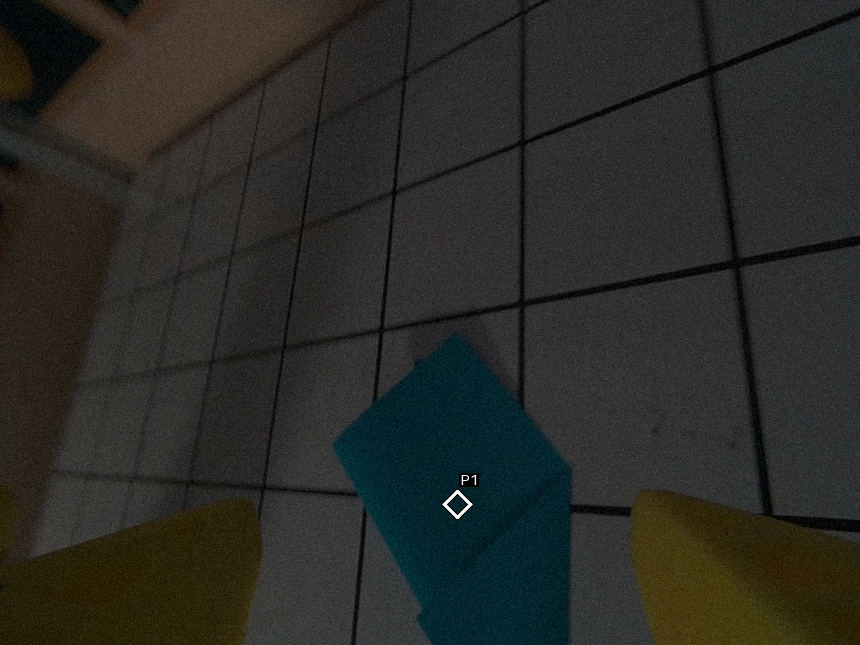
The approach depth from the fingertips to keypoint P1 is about 12.4 cm.
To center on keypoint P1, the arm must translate right.
